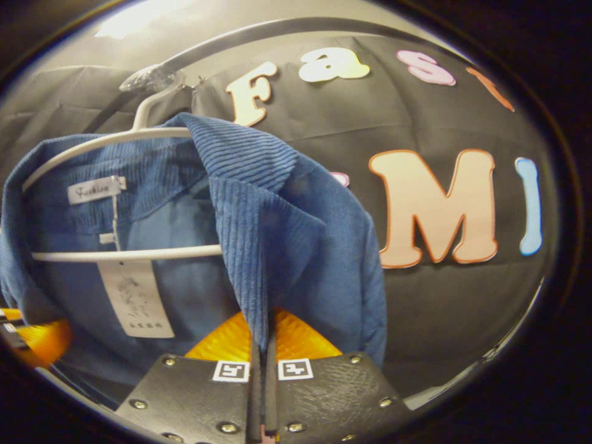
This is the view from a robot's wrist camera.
Input: What distance is the surface at (384, 154) from the camera at?
Output: ~0.429 meters
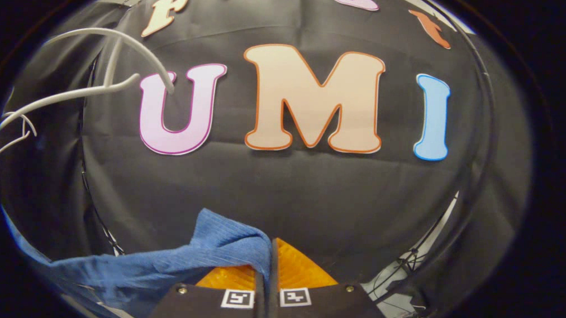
Input: What distance is the surface at (229, 51) from the camera at?
Output: ~0.384 meters
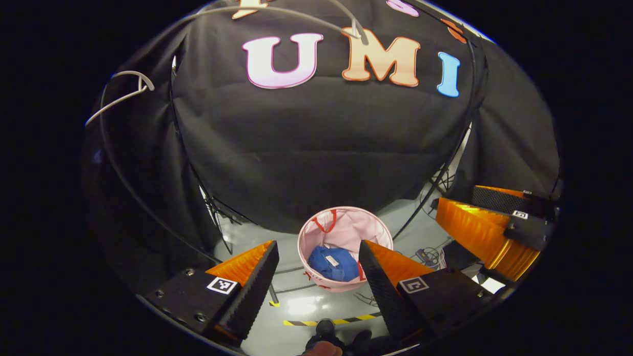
Input: What distance is the surface at (340, 213) from the camera at?
Output: ~0.687 meters
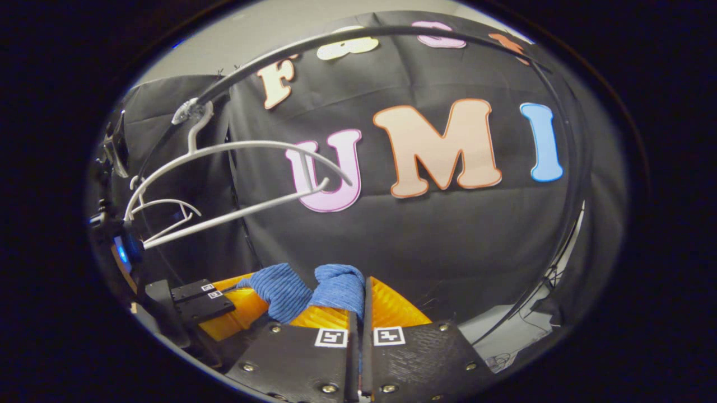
Input: What distance is the surface at (362, 106) from the camera at?
Output: ~0.487 meters
